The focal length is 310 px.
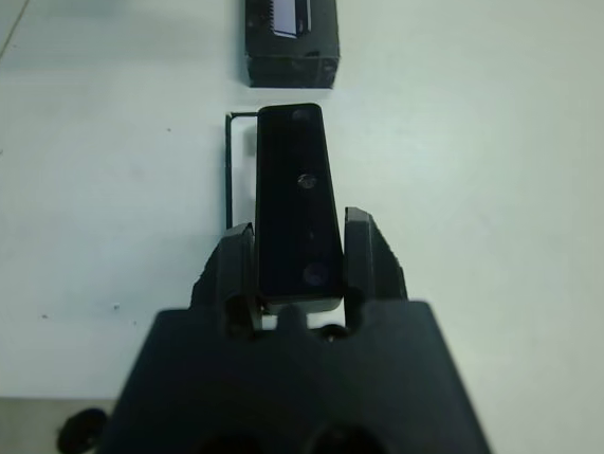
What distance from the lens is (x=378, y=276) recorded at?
0.082 m

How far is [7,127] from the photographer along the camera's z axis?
0.183 m

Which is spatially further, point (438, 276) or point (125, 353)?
point (438, 276)

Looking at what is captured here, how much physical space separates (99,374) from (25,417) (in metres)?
0.041

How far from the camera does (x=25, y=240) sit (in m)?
0.169

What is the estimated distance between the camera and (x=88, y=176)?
0.180m

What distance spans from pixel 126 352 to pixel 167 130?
5.00 inches

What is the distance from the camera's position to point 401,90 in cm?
20.8

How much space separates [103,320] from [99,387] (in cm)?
3.3

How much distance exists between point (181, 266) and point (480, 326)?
169mm

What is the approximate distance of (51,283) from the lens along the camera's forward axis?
16.4cm

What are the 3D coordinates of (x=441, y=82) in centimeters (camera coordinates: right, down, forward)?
(9.3, -9.6, 21.2)

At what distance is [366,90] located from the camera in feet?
0.678

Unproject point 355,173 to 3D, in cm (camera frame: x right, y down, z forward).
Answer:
(3.3, -3.3, 19.2)

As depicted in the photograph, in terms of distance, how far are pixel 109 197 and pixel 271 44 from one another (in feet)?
0.412

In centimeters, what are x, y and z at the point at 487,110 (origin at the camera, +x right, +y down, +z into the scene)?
(12.1, -7.6, 20.8)

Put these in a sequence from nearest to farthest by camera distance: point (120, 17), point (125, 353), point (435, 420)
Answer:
point (435, 420) < point (125, 353) < point (120, 17)

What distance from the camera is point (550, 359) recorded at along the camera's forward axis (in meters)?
0.171

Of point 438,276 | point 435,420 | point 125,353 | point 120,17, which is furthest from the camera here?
point 120,17

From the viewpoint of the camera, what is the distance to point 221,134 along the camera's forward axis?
0.628 feet

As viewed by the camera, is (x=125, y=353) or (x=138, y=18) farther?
(x=138, y=18)

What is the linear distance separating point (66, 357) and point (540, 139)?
0.306m
